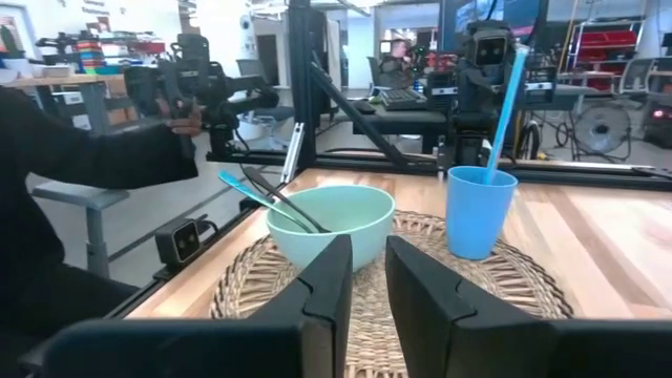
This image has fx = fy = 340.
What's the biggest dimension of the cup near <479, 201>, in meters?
Roughly 0.120 m.
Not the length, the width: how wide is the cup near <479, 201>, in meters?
Roughly 0.068 m.
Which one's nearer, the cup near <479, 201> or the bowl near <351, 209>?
The cup.
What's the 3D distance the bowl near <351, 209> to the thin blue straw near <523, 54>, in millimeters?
Roughly 279 mm.
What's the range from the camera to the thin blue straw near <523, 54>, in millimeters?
Roughly 395 mm.
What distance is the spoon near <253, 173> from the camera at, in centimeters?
Roughly 46.5 cm.
